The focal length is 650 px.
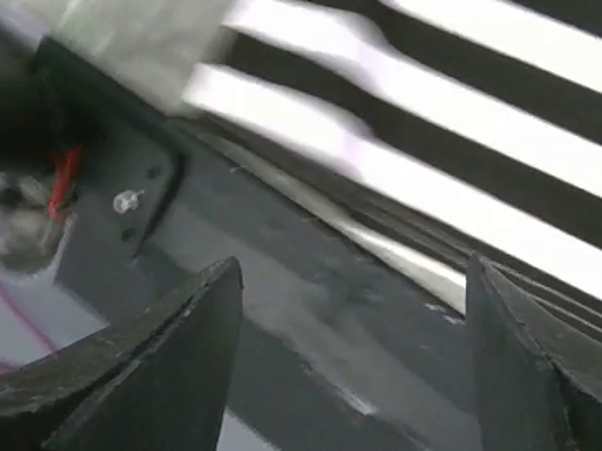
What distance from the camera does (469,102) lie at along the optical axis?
27.2 cm

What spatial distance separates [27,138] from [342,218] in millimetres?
172

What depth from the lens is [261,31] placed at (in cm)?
31.5

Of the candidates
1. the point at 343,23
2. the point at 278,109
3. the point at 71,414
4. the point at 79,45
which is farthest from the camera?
the point at 79,45

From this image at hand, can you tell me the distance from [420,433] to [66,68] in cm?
27.4

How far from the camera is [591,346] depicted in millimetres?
91

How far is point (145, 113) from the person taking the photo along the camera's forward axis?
1.167 feet

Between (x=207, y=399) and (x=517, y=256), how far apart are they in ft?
0.610

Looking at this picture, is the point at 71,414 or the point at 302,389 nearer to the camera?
the point at 71,414

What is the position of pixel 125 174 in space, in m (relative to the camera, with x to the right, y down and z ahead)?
(-0.094, -0.028, 0.360)

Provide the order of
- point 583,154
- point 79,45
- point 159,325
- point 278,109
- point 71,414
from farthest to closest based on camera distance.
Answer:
point 79,45, point 278,109, point 583,154, point 159,325, point 71,414

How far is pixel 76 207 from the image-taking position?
382 millimetres

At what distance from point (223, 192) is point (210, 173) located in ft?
0.042

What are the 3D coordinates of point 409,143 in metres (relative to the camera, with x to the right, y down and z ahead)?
(0.049, -0.037, 0.289)

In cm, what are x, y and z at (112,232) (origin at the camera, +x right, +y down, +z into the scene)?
(-10.4, 0.3, 37.1)

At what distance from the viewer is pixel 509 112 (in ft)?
0.867

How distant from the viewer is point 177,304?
0.118m

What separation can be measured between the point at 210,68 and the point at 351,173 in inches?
3.69

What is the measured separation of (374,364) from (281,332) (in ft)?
0.170

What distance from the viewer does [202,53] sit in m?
0.334

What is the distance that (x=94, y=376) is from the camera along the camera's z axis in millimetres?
86

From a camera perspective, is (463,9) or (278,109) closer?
(463,9)

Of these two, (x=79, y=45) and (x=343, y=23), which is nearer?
(x=343, y=23)
